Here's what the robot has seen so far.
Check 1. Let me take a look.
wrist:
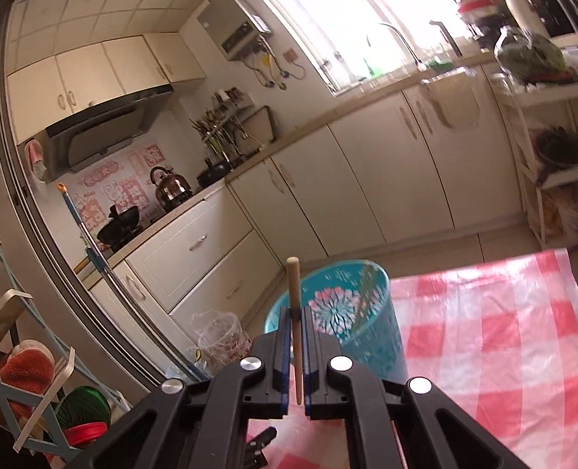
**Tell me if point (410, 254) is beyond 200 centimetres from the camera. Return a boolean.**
false

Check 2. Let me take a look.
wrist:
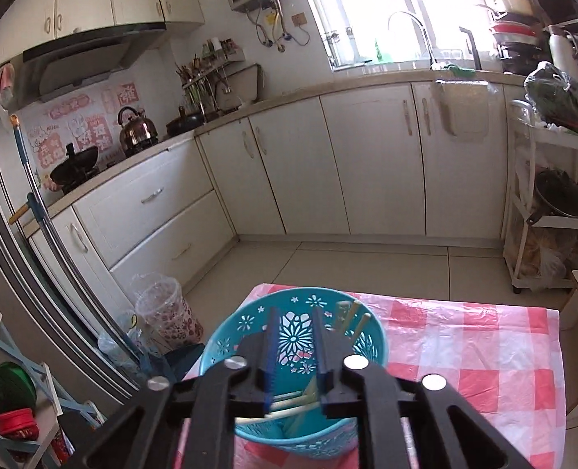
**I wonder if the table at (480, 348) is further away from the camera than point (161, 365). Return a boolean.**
false

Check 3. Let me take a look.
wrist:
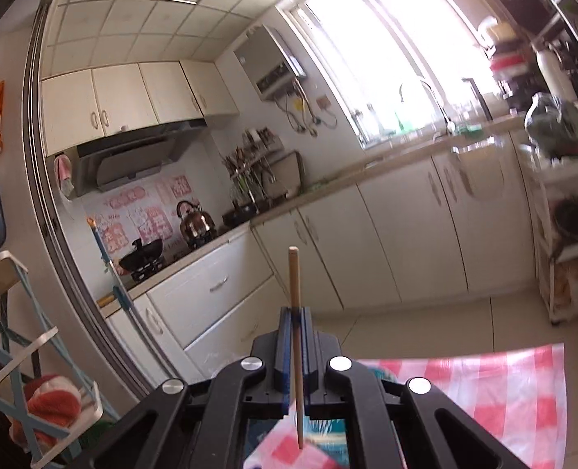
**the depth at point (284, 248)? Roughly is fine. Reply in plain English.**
Estimated at 152 centimetres.

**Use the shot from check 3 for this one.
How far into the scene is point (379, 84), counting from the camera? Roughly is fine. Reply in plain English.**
135 centimetres or so.

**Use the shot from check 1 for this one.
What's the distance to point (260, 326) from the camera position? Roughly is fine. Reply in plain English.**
134 centimetres from the camera.

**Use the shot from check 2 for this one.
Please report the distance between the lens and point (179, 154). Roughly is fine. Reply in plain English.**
Looks like 121 centimetres.

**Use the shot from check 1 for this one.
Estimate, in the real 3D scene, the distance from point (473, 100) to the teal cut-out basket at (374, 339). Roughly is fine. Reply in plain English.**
The distance is about 89 centimetres.

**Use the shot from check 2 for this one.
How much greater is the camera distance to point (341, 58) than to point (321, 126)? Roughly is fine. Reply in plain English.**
The gap is 25 centimetres.

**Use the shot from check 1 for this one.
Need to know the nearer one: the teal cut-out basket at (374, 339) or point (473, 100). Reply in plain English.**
The teal cut-out basket at (374, 339) is in front.

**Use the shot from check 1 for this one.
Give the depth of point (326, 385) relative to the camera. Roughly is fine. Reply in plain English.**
Around 7 centimetres.

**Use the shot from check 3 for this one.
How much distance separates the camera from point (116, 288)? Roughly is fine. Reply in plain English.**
63 centimetres from the camera.

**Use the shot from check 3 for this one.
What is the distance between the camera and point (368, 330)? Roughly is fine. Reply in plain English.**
About 124 centimetres.

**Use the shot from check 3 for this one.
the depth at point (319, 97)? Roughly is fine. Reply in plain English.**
155 centimetres or so.

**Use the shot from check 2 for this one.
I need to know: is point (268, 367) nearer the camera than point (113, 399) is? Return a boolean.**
true

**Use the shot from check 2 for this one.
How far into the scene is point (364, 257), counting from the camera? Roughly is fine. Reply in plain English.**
I'd estimate 114 centimetres.

